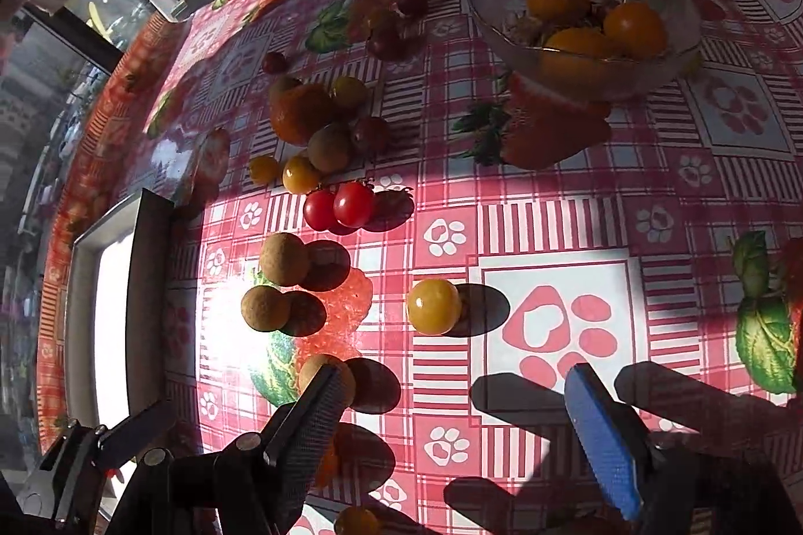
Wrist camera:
* **the yellow cherry tomato @ (x=432, y=303) span across:** 0.022 m
* **the yellow fruit @ (x=265, y=167) depth:** 0.189 m
* **est. distance the yellow cherry tomato @ (x=432, y=303) to the yellow fruit @ (x=265, y=167):** 0.141 m
* **the orange @ (x=554, y=0) depth estimate:** 0.152 m
